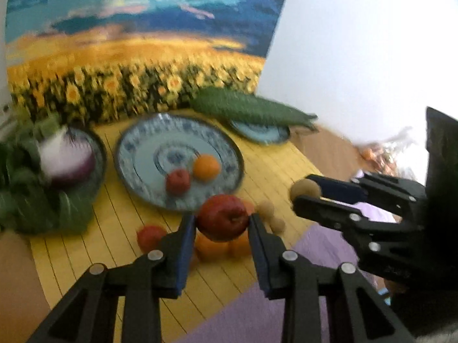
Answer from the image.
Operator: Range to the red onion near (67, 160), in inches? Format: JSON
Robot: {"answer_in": 6.2}
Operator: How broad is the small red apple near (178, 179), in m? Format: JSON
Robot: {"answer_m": 0.027}
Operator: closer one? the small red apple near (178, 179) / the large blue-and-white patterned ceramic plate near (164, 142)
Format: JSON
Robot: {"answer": "small red apple"}
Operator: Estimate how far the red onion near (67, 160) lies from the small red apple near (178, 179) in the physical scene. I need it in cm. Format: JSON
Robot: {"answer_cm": 12.5}
